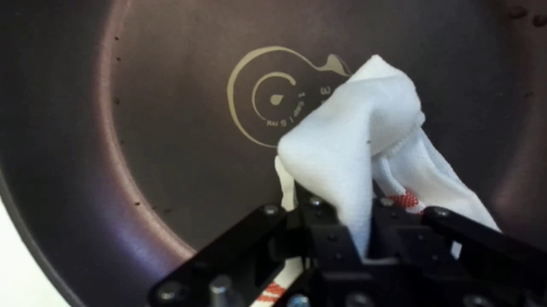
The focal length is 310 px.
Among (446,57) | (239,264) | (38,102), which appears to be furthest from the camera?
(38,102)

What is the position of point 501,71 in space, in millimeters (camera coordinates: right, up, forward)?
(110, 40, 152)

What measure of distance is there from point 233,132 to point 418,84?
106mm

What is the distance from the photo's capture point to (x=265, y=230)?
0.109 m

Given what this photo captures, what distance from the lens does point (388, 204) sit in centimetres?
12.5

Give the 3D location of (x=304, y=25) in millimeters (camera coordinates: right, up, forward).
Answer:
(16, 70, 170)

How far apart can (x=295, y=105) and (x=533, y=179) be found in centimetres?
12.3

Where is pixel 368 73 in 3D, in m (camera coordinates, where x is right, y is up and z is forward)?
(0.045, 0.039, 0.148)

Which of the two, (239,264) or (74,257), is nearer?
(239,264)

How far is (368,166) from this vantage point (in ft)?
0.419

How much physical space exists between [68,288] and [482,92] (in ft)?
0.770

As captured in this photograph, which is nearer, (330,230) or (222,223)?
(330,230)

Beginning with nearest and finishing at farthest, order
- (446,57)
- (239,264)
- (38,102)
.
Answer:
1. (239,264)
2. (446,57)
3. (38,102)

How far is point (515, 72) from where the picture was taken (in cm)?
15.0

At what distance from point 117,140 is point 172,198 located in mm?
54

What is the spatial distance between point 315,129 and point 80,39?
158 mm

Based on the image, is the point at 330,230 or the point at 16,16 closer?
the point at 330,230

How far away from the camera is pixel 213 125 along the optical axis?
0.195 m

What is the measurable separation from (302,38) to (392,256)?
122 millimetres

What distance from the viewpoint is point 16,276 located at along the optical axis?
10.46 inches

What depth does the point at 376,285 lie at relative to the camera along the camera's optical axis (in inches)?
2.97

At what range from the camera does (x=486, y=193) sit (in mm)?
163

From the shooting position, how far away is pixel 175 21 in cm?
18.8
